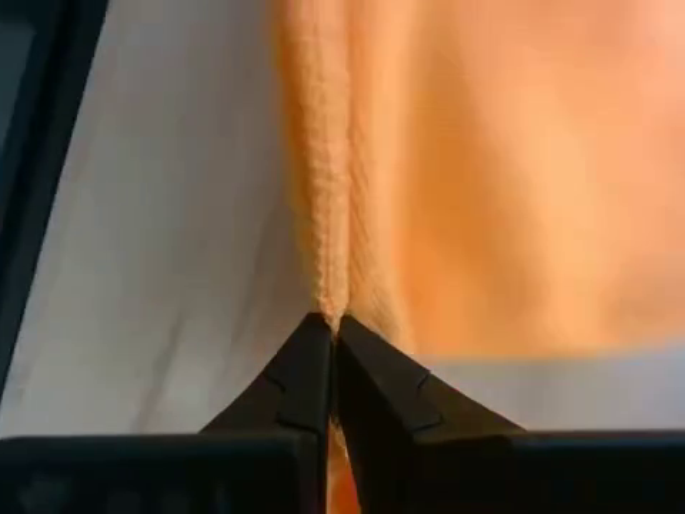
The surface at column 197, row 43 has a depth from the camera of 0.14 meters.
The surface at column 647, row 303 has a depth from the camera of 0.18 meters.
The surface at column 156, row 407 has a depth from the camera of 0.15 meters.
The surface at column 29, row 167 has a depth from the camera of 0.14 meters.
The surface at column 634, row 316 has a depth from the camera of 0.17 meters.
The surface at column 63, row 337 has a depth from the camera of 0.14 meters.
